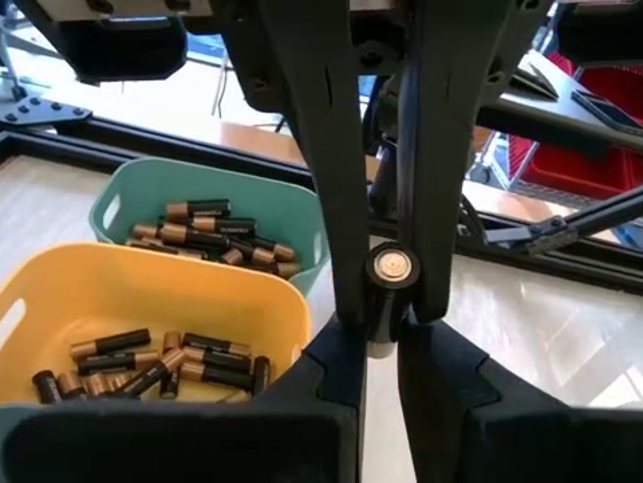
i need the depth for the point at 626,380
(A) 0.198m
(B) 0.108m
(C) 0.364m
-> (C) 0.364m
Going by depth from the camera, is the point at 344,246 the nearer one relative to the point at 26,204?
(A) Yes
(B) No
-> (A) Yes
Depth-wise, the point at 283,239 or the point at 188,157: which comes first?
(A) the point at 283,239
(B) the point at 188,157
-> (A) the point at 283,239
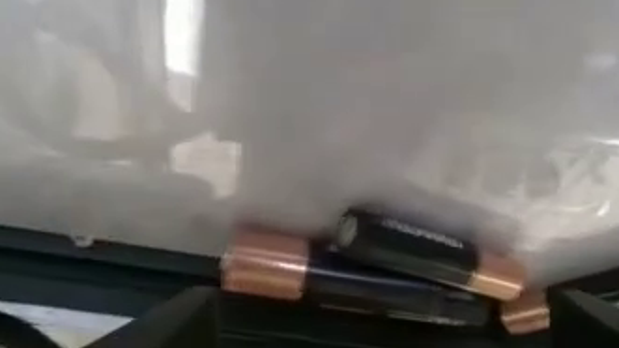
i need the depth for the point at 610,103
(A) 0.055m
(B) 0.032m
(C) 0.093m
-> (C) 0.093m
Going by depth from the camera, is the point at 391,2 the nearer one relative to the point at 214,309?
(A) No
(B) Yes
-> (B) Yes
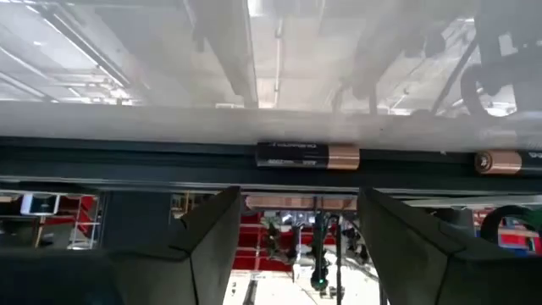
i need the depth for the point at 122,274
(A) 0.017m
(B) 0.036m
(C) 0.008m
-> (B) 0.036m
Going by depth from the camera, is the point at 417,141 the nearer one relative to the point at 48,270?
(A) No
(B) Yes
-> (A) No
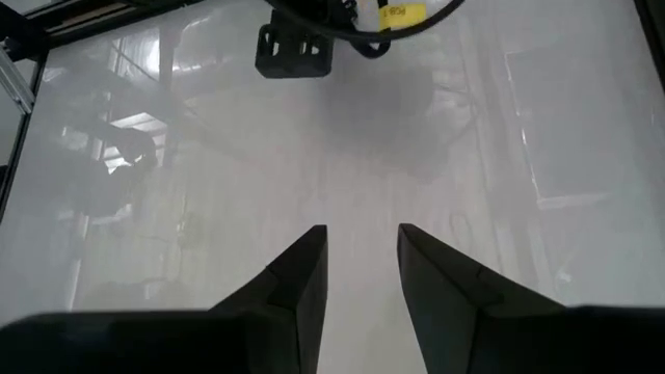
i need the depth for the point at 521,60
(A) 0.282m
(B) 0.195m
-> (A) 0.282m
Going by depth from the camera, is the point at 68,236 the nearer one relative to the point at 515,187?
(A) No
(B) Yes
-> (A) No
